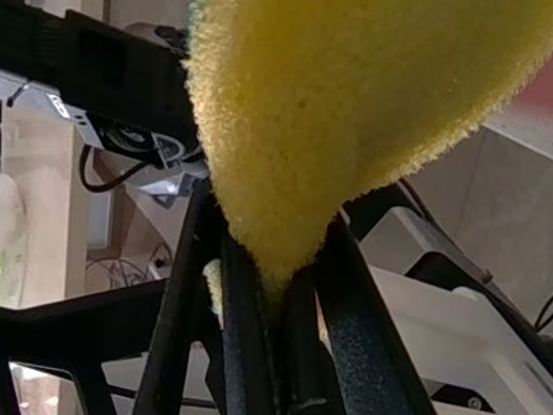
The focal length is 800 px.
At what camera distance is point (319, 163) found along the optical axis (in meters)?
0.103

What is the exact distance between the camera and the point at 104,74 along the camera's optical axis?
54.5 centimetres

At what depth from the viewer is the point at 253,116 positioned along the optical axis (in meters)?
0.099

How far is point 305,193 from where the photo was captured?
10.5 centimetres

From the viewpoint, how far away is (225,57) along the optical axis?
0.097 metres

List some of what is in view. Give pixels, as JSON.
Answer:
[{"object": "sponge", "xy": [379, 5]}]

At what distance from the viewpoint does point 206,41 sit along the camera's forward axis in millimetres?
98

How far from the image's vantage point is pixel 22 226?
174.9 cm

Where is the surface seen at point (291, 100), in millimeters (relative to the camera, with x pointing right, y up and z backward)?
(1, 13, -98)

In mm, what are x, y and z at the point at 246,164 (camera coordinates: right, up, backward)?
(-4, 6, -103)

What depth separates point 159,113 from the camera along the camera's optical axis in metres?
0.570
